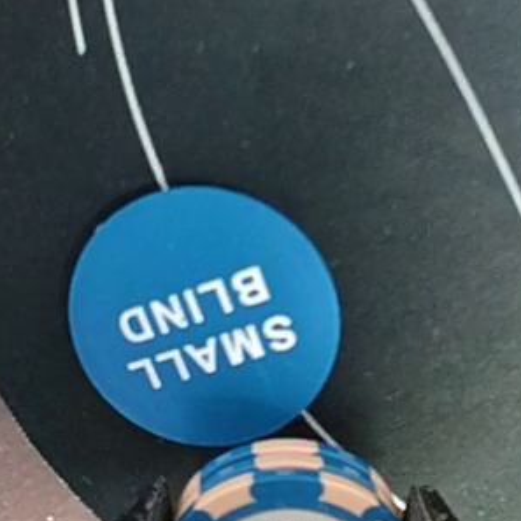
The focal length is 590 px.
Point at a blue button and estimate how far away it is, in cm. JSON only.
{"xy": [204, 300], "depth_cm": 10.1}
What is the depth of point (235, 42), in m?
0.099
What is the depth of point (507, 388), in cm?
10.7
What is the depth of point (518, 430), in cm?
10.8
